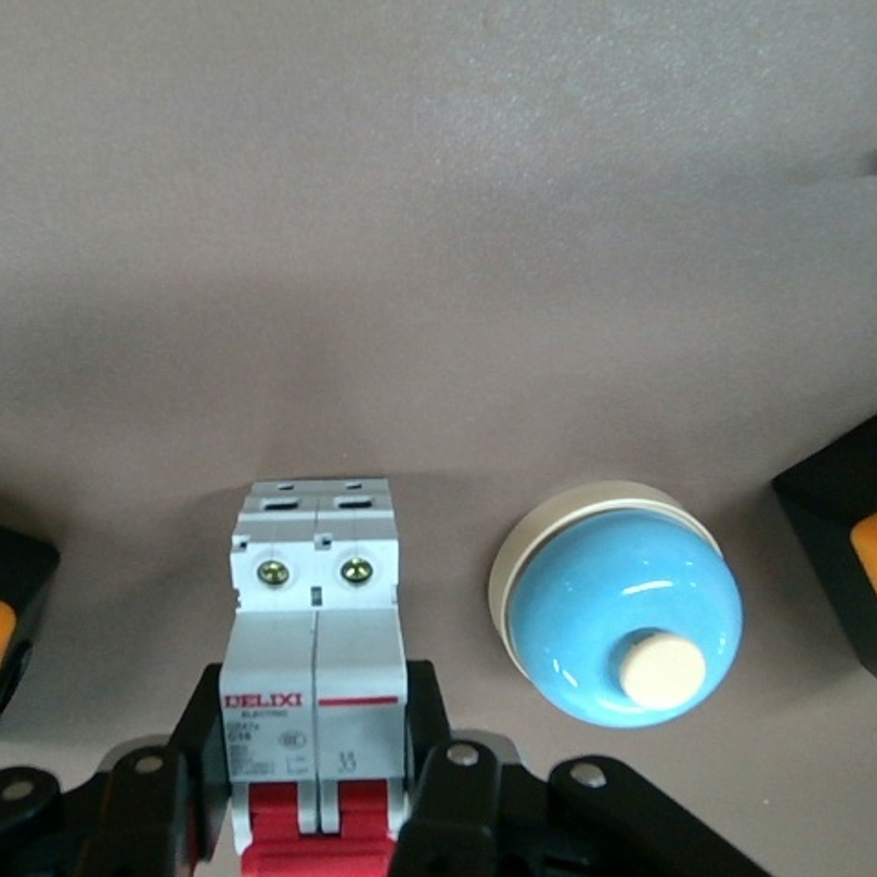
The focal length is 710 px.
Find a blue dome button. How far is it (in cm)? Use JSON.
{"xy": [614, 625], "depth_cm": 16.5}
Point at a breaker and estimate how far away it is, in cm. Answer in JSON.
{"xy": [318, 649], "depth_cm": 14.1}
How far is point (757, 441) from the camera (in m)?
0.192
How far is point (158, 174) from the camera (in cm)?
16.4
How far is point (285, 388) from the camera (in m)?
0.181
